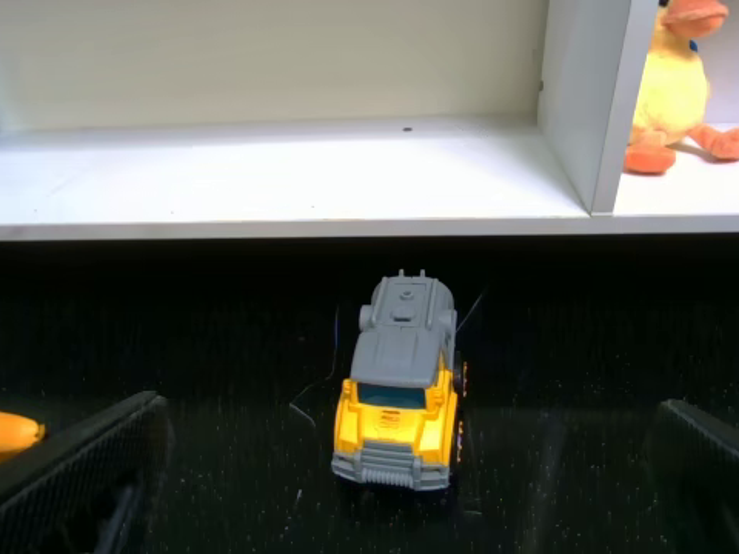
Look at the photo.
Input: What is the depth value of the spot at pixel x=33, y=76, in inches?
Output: 18.5 in.
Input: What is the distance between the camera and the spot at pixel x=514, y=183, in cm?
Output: Roughly 33.1 cm.
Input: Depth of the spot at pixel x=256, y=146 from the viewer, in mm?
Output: The depth is 415 mm.
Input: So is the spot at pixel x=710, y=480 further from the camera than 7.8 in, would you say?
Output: nope
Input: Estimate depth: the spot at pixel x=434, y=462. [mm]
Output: 232 mm, roughly.
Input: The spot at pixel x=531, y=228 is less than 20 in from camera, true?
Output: yep
